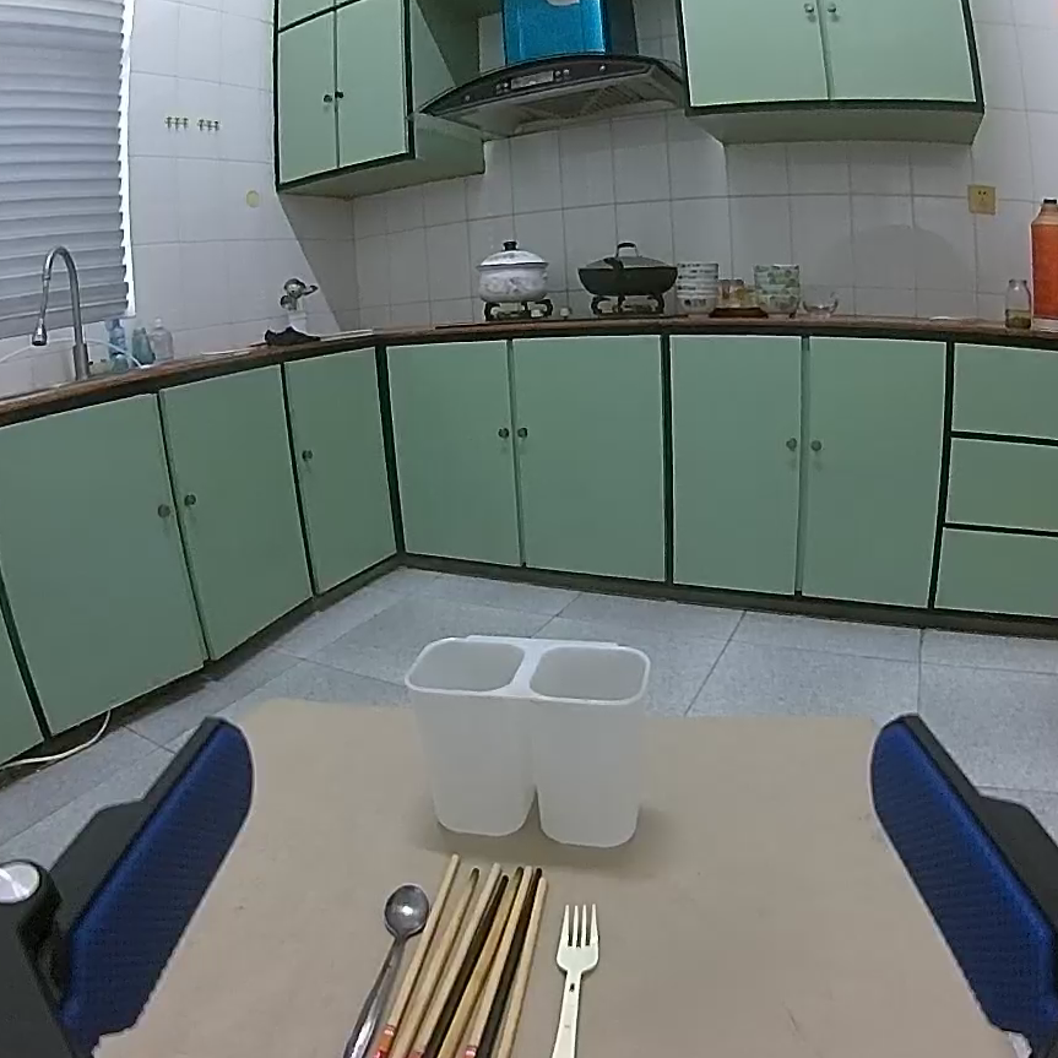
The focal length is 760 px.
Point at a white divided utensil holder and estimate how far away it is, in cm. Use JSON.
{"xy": [515, 719], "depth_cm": 44.7}
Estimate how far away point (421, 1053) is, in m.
0.297
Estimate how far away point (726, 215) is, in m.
2.221
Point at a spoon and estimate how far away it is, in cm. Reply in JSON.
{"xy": [407, 906], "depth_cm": 41.0}
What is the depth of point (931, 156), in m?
1.884
